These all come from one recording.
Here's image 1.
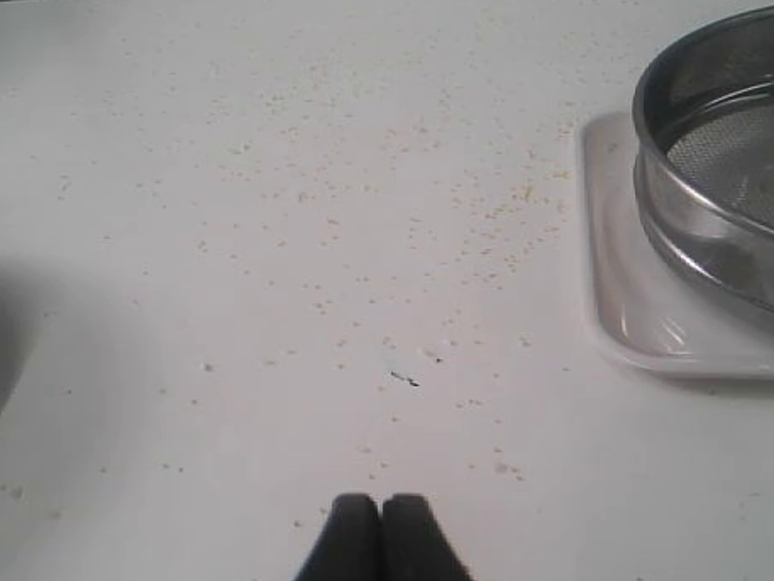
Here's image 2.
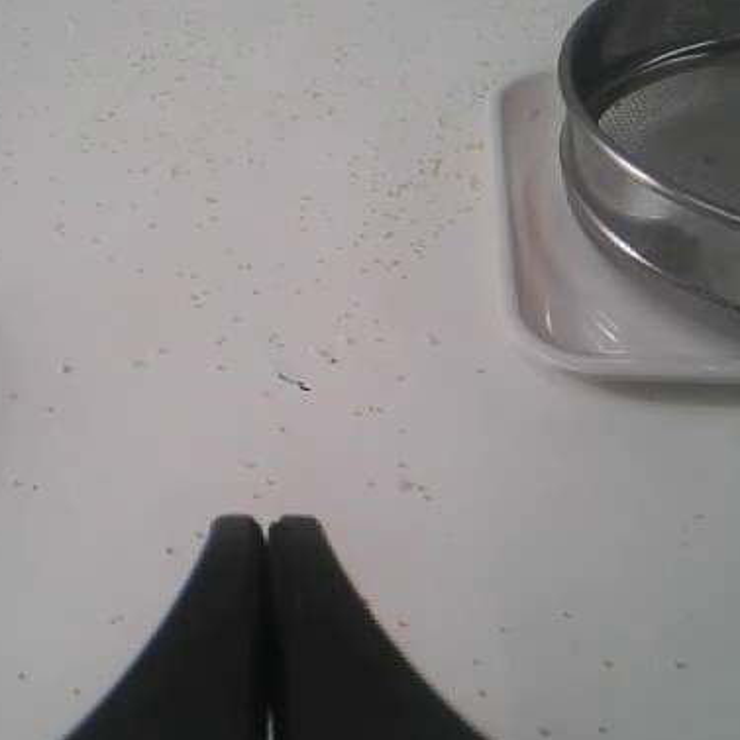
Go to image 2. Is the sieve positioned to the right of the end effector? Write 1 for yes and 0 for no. 1
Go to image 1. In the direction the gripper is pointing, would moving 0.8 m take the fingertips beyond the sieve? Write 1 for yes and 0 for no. 1
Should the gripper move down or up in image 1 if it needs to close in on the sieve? up
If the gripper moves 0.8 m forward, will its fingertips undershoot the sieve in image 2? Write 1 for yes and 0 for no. 0
